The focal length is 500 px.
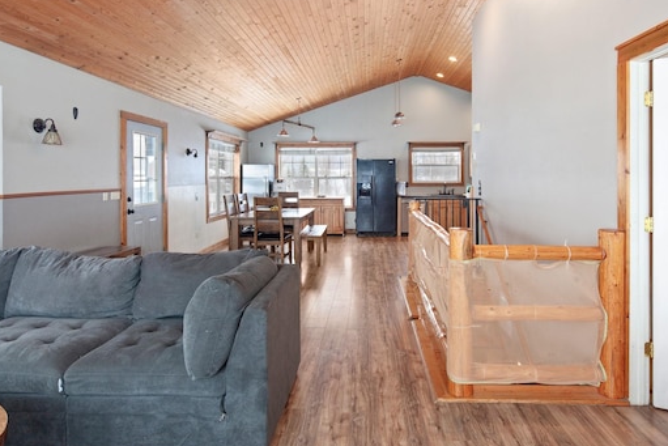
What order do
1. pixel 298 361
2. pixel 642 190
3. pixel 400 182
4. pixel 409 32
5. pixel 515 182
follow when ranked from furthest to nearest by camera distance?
pixel 400 182 → pixel 409 32 → pixel 515 182 → pixel 298 361 → pixel 642 190

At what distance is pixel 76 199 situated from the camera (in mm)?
5040

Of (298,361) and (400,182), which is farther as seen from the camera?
(400,182)

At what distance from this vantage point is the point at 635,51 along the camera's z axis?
103 inches

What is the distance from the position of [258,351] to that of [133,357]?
57cm

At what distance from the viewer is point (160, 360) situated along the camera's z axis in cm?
226

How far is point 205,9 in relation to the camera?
451 cm

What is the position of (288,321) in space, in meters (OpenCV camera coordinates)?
(-0.25, 0.54, 2.80)

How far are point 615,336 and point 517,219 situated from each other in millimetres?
2033

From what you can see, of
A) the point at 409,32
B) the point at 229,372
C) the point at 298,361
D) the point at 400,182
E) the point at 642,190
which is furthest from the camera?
the point at 400,182

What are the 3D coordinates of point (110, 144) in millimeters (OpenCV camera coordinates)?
(-2441, -857, 5689)

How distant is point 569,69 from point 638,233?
4.57ft

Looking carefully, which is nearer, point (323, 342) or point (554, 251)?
point (554, 251)

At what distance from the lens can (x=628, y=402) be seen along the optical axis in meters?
2.69

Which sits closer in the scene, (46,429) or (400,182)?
(46,429)

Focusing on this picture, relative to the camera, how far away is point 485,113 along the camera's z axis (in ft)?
19.8

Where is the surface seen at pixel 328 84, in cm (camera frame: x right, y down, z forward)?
(-9, -261, 956)

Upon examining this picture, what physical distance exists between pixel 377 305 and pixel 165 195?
143 inches

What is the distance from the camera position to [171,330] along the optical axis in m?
2.67

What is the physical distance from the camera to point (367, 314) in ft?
15.5

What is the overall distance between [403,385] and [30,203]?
3437mm

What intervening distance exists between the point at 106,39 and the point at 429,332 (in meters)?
3.76

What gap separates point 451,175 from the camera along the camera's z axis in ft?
38.7
